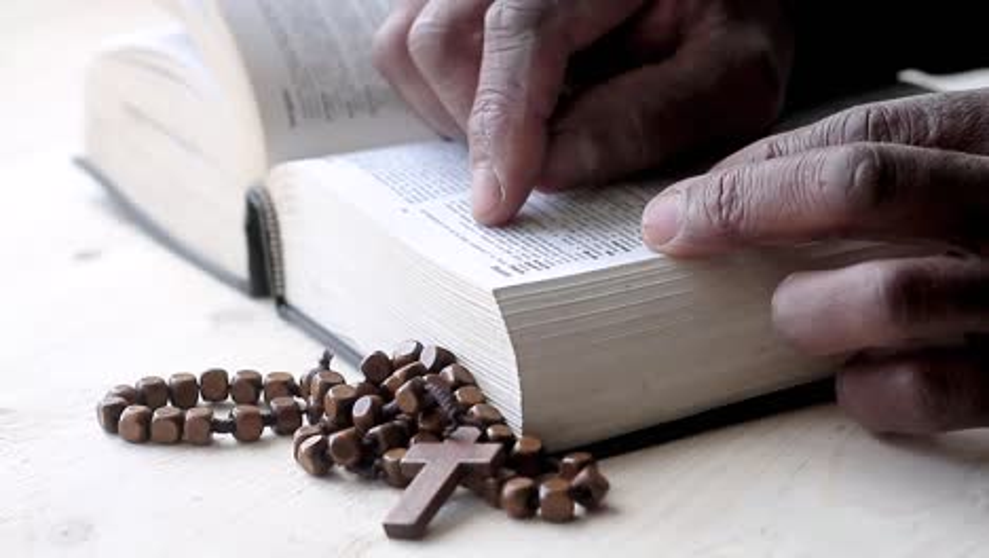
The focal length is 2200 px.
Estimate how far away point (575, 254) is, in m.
0.632
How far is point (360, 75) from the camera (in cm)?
78.1
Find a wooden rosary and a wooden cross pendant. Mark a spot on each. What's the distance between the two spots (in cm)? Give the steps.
Wooden rosary: at (372, 430), depth ≈ 61.4 cm
Wooden cross pendant: at (438, 478), depth ≈ 59.0 cm
Gap in the image plane ≈ 2.2 cm
Depth gap = 61.4 − 59.0 = 2.4 cm
Distance = √(gap in the image plane² + depth gap²) = √(2.2² + 2.4²) = 3.3 cm
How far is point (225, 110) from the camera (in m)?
0.769
